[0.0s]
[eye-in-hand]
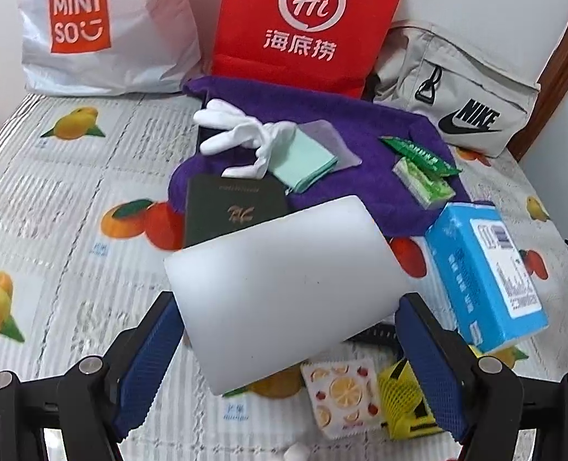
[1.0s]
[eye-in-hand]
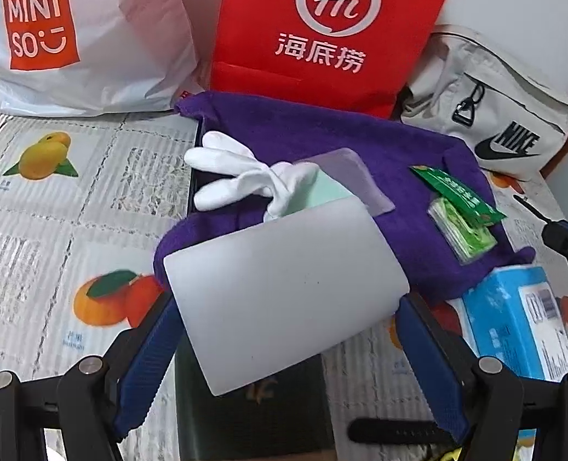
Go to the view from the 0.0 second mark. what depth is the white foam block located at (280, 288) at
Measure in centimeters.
The white foam block located at (280, 288) sits about 11 centimeters away.

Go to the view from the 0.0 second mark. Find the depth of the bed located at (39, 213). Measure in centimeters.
Close to 26 centimeters.

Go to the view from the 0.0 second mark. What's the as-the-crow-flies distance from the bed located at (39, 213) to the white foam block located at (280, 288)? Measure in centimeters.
Best guess: 27 centimeters.

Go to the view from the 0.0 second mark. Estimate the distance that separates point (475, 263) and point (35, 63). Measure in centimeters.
Close to 57 centimeters.

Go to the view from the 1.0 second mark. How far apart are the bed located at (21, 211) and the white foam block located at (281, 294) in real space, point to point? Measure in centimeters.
Around 26 centimeters, point to point.

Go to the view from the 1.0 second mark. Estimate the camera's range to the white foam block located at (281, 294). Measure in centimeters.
About 11 centimeters from the camera.

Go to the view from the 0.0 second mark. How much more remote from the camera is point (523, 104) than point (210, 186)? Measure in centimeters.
24 centimeters.

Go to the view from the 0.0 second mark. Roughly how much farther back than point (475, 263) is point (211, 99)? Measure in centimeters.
8 centimeters, approximately.

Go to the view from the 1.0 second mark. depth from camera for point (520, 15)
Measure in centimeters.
Around 37 centimeters.

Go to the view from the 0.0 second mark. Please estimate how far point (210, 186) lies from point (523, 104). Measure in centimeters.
Looks like 60 centimeters.

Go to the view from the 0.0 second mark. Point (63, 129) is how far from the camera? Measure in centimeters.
It's about 32 centimeters away.

